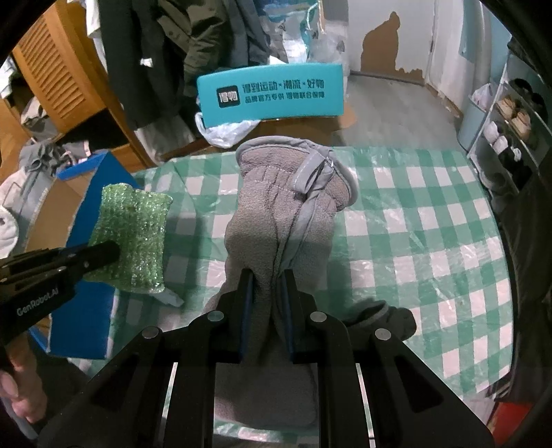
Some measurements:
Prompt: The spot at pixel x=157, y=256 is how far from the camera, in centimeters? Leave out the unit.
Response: 18

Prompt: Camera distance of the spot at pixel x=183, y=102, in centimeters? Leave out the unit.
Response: 52

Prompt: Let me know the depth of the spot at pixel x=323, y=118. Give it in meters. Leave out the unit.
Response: 0.49

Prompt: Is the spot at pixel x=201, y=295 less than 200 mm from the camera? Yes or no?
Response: No

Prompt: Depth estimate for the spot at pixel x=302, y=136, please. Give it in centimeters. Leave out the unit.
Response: 54

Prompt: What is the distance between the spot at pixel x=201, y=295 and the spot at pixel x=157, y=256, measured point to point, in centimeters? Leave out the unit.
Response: 9

